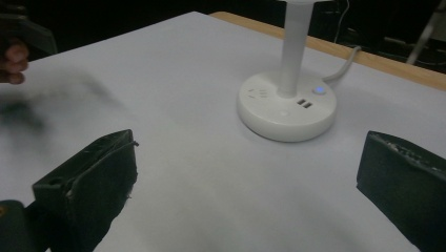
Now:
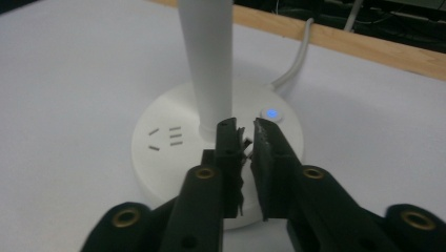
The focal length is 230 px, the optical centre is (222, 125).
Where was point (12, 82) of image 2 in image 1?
[158, 64]
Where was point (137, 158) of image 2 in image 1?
[243, 99]
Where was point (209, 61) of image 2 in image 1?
[294, 49]
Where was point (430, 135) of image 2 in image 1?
[430, 122]
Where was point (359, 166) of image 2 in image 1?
[373, 130]
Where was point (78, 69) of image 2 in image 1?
[195, 61]
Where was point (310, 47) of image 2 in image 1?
[353, 64]
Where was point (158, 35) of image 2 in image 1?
[244, 46]
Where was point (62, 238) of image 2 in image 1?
[198, 134]
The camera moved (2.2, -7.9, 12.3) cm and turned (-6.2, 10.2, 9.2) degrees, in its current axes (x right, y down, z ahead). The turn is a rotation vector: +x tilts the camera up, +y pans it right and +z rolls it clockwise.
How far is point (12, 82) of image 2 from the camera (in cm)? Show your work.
In image 1: (158, 64)
Lens distortion: small
Corrected for the turn = (158, 64) rotated by (6.2, -10.2, -9.2) degrees = (96, 47)
Parallax in x = 96 - 12 = 84 px
Pixels from centre = 96 - 222 = -126 px
Depth = (focal length * move right - pixels from centre * move ahead) / parallax = (230 * 2.2 - (-126) * 12.3) / 84 = (506 - (-1549.8)) / 84 = 2055.8 / 84 = 24.5 cm
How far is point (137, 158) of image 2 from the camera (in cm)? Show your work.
In image 1: (243, 99)
Lens distortion: small
Corrected for the turn = (243, 99) rotated by (6.2, -10.2, -9.2) degrees = (196, 74)
Parallax in y = 74 - 158 = -84 px
Pixels from centre = 74 - 125 = -51 px
Depth = (focal length * move down - pixels from centre * move ahead) / parallax = (230 * (-7.9) - (-51) * 12.3) / (-84) = (-1817 - (-627.3)) / (-84) = -1189.7 / (-84) = 14.2 cm
